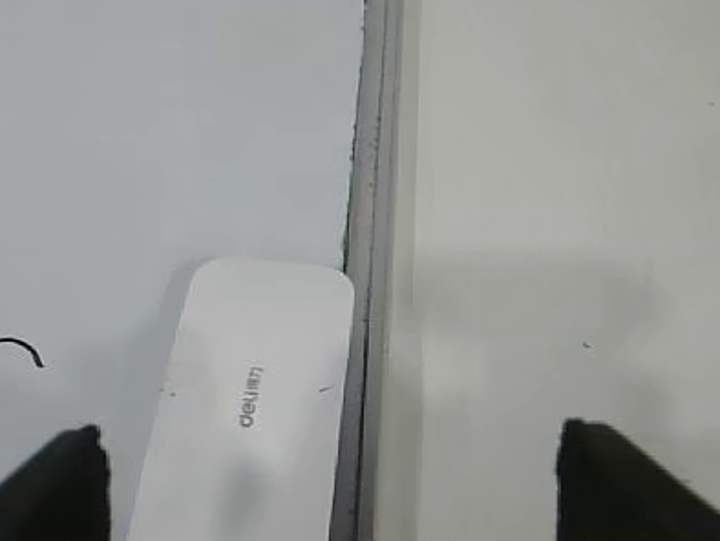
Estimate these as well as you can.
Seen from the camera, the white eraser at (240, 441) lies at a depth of 0.29 metres.
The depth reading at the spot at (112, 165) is 0.40 metres.
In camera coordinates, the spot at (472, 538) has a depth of 0.32 metres.
